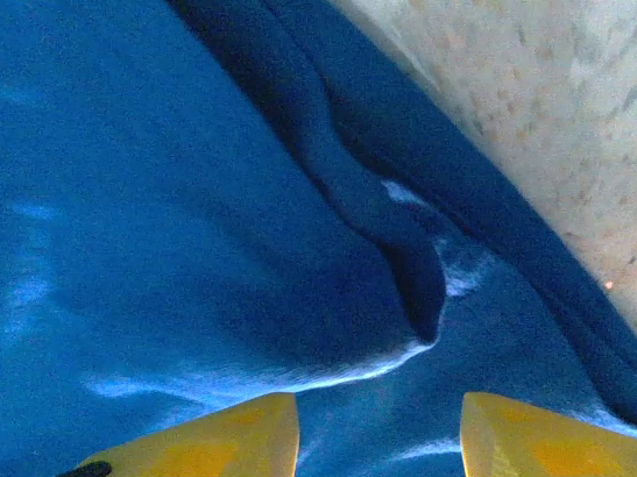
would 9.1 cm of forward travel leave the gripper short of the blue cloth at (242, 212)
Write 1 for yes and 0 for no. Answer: 0
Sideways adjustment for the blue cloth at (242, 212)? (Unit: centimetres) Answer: Left 3.4 cm
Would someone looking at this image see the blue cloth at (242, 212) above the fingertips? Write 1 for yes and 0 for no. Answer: 1
